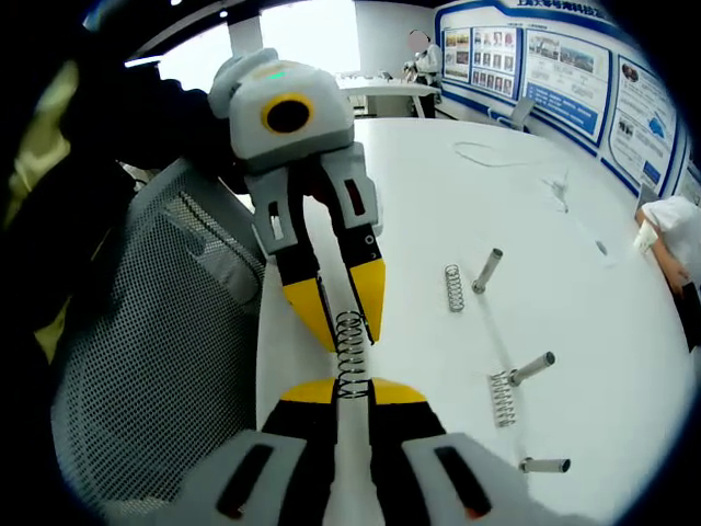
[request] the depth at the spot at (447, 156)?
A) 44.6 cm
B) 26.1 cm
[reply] A) 44.6 cm
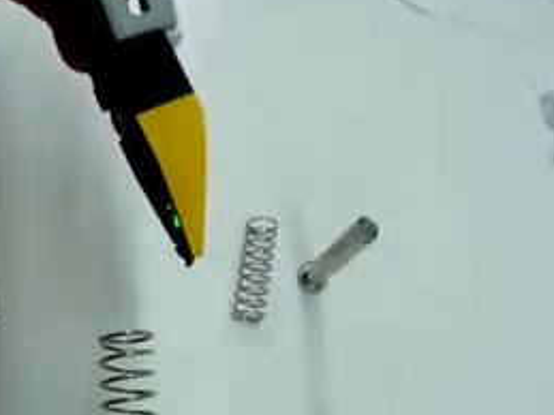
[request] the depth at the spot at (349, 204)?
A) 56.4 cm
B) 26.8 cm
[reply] B) 26.8 cm
